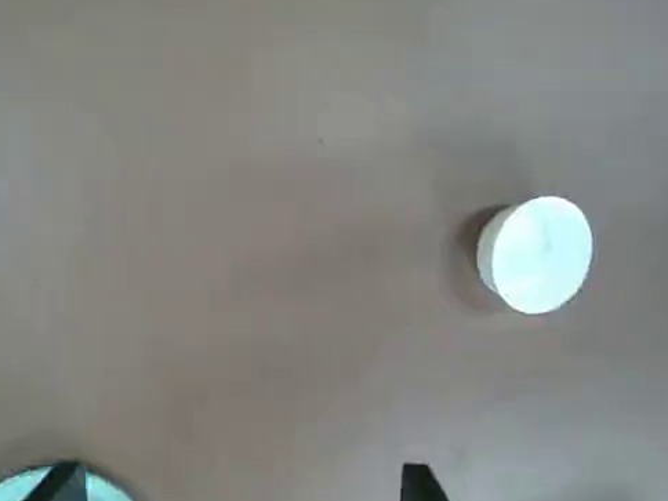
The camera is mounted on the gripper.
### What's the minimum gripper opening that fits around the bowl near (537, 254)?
119 millimetres

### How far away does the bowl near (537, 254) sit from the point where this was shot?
572 millimetres

